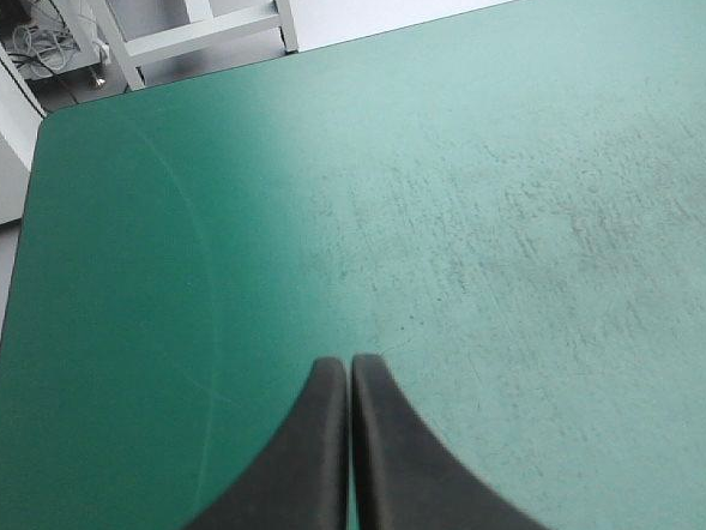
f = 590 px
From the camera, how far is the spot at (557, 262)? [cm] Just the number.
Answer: 52.7
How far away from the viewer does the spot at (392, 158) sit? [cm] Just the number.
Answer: 62.8
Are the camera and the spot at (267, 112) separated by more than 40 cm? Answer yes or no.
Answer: yes
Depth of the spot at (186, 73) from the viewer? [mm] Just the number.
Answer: 2172
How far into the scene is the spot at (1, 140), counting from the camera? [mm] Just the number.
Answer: 1552
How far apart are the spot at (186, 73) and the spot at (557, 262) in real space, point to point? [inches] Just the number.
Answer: 77.2
